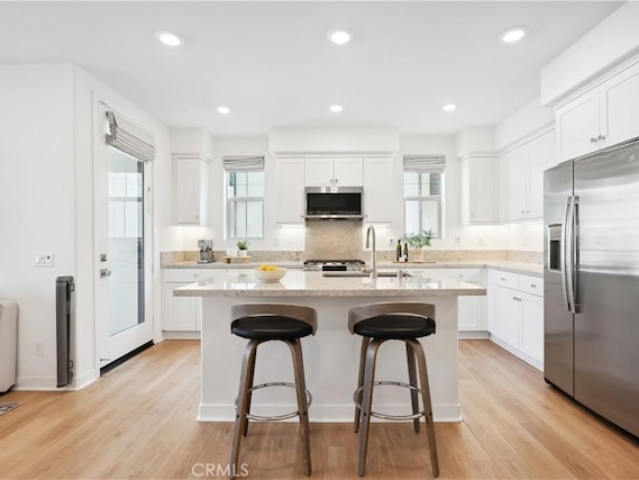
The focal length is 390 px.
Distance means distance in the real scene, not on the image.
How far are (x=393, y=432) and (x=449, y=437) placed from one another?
1.09ft

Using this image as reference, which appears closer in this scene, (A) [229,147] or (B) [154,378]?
(B) [154,378]

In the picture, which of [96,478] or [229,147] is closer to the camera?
[96,478]

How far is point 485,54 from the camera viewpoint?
298 cm

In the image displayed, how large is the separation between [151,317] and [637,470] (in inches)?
172

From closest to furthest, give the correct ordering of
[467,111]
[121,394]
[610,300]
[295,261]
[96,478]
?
[96,478], [610,300], [121,394], [467,111], [295,261]

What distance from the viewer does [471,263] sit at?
477 centimetres

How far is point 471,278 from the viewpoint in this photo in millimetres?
4731

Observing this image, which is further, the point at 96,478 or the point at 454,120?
the point at 454,120

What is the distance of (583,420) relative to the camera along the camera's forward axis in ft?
8.55

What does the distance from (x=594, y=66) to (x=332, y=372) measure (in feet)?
8.86

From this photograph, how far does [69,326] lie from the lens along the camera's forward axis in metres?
3.05

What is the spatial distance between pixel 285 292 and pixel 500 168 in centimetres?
380

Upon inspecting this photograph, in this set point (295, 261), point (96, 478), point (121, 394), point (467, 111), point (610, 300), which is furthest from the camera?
point (295, 261)

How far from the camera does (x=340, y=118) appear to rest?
456 cm

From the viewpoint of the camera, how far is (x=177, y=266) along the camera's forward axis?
4.68m

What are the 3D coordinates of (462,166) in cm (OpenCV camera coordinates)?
(193, -99, 529)

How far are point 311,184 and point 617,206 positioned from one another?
3.27 meters

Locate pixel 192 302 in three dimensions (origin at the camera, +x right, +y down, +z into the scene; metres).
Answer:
(-1.54, 0.76, 4.69)

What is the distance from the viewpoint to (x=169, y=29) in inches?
102

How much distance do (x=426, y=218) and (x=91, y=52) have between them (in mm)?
4258

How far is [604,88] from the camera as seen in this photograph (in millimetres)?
2656

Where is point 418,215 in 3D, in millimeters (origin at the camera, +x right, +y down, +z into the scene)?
(1380, -346, 5453)
